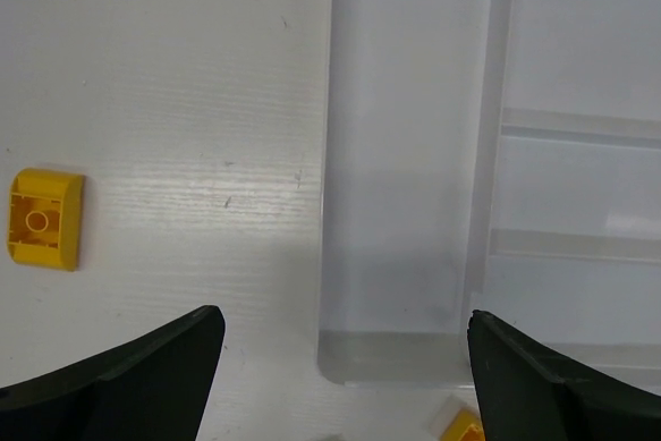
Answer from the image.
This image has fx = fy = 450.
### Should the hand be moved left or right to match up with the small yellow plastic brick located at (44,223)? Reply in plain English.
That's left.

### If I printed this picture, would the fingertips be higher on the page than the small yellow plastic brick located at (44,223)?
No.

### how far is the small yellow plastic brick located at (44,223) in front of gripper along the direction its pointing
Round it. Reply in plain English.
About 11 centimetres.

